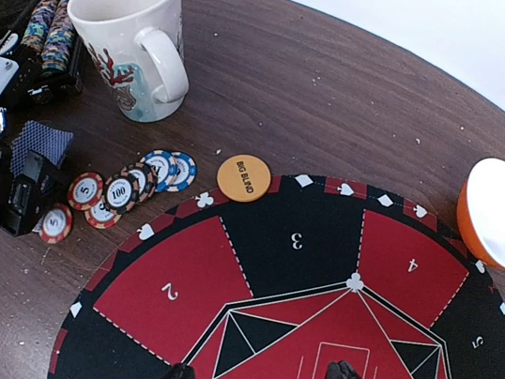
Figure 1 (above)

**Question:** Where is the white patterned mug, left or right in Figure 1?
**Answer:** left

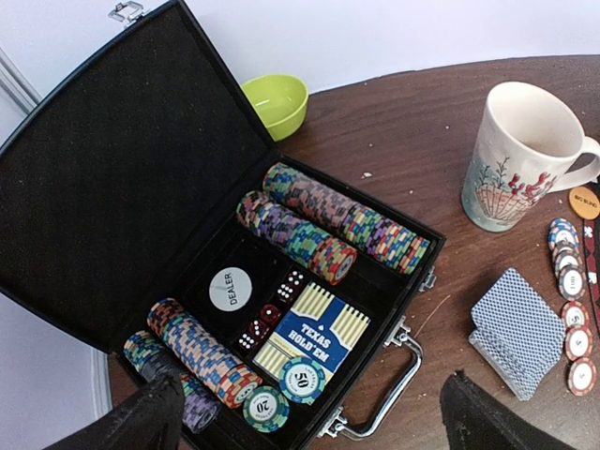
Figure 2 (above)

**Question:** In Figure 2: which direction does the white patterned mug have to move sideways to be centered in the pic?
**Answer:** left

